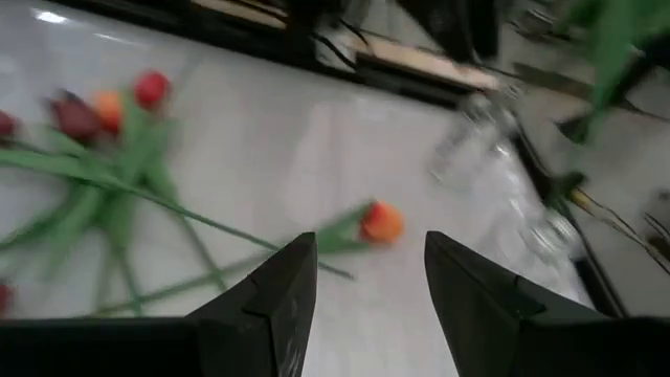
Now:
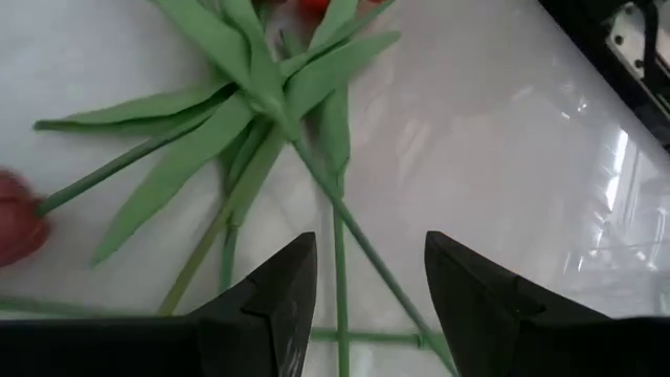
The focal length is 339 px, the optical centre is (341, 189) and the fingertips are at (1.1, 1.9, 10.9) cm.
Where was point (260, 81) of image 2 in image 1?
[95, 171]
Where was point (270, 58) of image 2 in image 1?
[99, 159]
